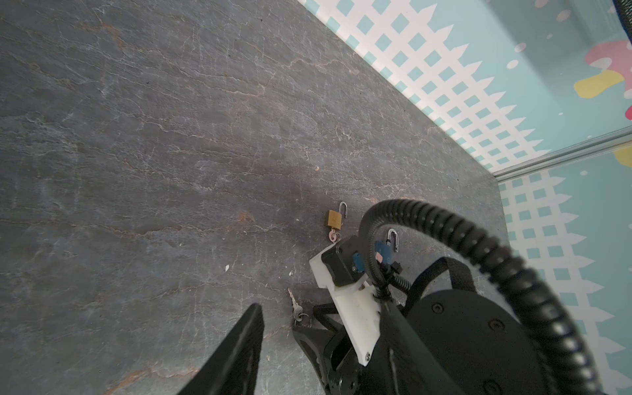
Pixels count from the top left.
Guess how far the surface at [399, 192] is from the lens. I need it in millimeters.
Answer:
About 465 mm from the camera.
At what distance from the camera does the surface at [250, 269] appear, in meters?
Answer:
0.265 m.
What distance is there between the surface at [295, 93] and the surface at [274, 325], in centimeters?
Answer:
~33.2 cm
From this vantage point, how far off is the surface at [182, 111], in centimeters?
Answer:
It's roughly 27.4 cm from the lens.
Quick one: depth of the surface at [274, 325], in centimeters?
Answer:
Looks like 26.0 cm.
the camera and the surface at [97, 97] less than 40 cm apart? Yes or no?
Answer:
Yes.
